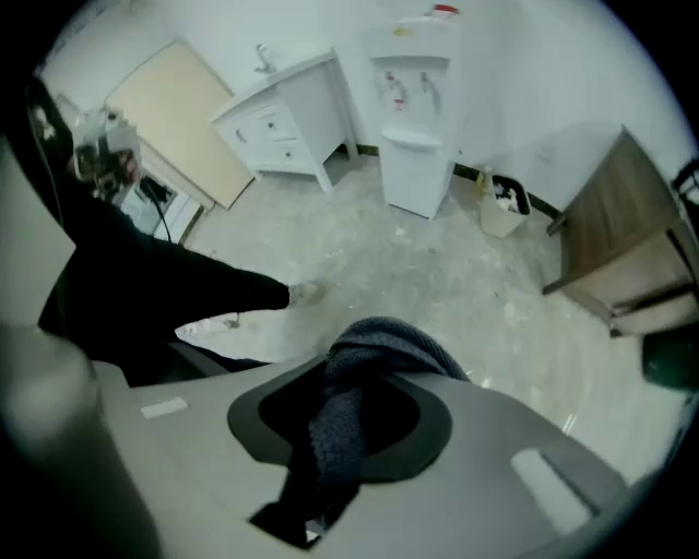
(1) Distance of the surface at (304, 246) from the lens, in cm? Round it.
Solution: 104 cm.
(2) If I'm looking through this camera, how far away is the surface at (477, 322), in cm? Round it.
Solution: 64 cm.
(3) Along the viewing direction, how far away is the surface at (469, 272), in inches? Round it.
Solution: 28 in.
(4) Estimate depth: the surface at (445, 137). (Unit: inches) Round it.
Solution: 17 in.
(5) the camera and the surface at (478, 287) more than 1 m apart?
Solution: No.
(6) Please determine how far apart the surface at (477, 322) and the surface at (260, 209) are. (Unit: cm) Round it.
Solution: 175 cm.
